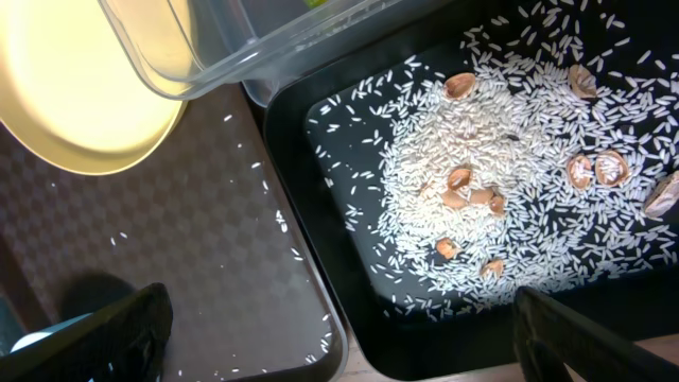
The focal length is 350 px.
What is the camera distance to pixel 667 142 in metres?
0.178

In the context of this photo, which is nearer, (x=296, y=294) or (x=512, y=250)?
(x=512, y=250)

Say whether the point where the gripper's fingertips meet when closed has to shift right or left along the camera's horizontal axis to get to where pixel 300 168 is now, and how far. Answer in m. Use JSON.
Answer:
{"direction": "left", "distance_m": 0.022}

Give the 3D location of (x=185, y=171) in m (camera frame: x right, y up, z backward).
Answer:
(-0.110, 0.013, -0.251)

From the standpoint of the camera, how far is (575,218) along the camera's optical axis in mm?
197

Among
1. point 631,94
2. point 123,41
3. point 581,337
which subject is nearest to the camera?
point 581,337

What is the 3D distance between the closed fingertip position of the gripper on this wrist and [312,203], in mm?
122

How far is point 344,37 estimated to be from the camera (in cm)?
14.9

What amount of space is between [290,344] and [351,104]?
0.185 metres

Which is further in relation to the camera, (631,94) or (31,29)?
(31,29)

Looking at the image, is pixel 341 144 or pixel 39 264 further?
pixel 39 264

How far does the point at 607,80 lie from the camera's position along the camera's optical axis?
0.179 m

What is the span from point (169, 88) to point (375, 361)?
0.605 feet

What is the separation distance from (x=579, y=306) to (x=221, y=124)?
25.2 cm

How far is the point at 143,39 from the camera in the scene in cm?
13.3

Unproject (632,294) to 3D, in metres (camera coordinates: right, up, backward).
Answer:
(0.168, -0.060, -0.194)

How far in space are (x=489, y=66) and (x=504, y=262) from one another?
0.385 feet

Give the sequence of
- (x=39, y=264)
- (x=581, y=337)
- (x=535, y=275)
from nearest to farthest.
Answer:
(x=581, y=337)
(x=535, y=275)
(x=39, y=264)

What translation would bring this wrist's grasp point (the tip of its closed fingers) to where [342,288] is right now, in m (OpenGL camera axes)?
(0.004, -0.025, -0.114)

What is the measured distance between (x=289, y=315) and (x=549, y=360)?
20.5cm

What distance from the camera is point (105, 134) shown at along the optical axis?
10.14 inches

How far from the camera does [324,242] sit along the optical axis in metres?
0.210

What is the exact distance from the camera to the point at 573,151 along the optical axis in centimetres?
18.9

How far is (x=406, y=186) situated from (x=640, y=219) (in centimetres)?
12.9

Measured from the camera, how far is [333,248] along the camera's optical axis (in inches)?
8.54

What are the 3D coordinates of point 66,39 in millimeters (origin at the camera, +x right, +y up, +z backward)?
(-195, 108, -246)

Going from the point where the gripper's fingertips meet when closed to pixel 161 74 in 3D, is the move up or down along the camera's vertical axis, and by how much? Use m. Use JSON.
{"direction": "up", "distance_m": 0.077}
